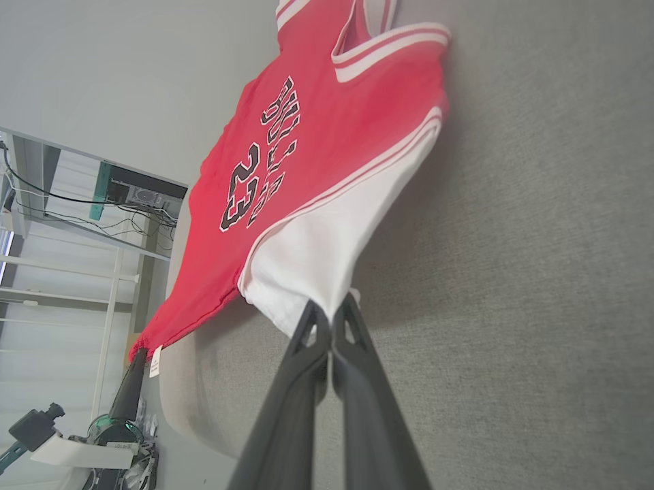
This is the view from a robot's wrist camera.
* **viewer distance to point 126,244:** 1.544 m
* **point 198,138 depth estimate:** 0.908 m
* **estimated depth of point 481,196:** 0.151 m
